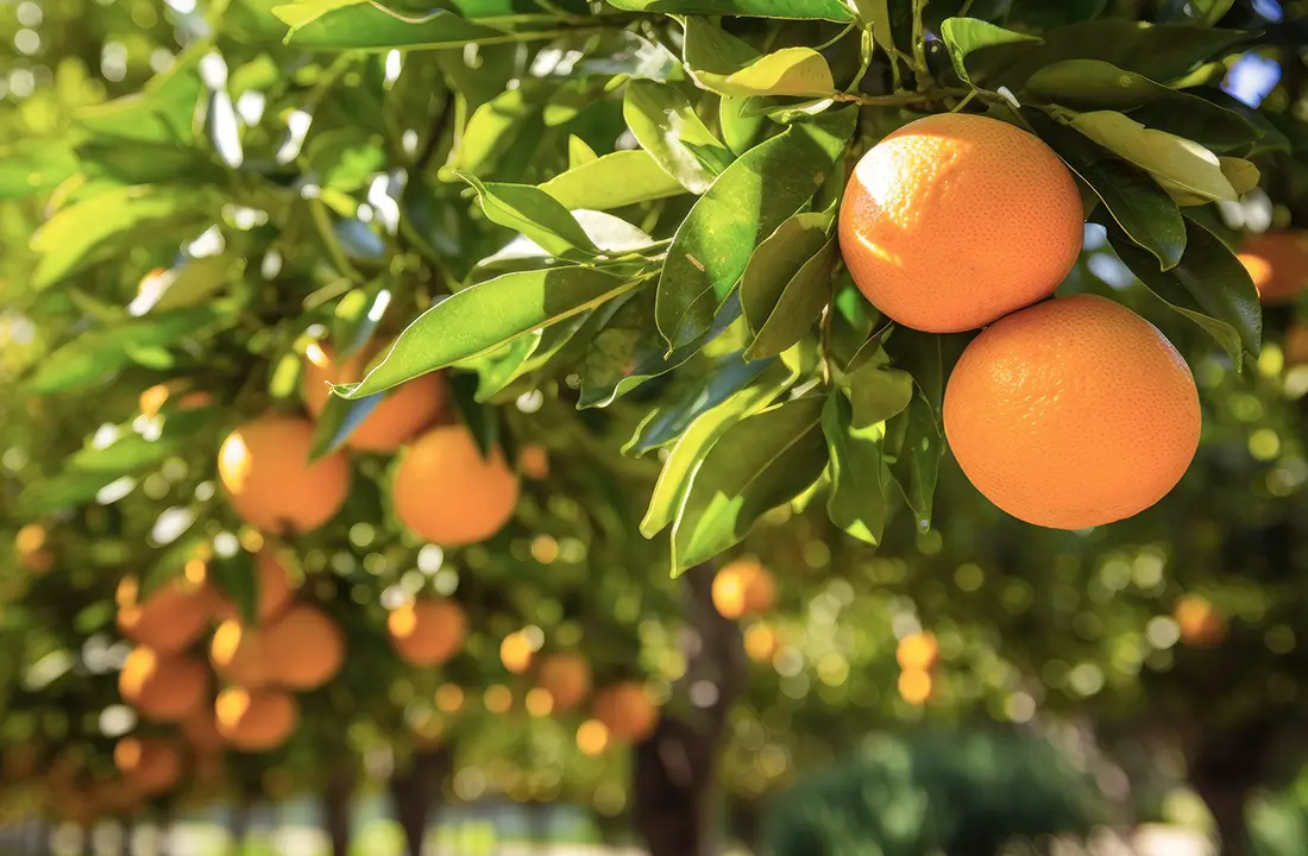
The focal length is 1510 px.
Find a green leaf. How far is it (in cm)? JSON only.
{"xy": [489, 321], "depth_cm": 50.1}
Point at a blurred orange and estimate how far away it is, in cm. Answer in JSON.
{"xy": [391, 408], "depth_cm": 69.0}
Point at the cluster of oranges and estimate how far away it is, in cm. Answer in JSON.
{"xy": [1032, 353], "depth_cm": 47.6}
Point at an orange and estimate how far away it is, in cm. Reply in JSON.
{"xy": [1073, 413], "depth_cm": 47.9}
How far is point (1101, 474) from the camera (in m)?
0.481
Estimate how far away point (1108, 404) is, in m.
0.478
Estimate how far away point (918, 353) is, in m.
0.534
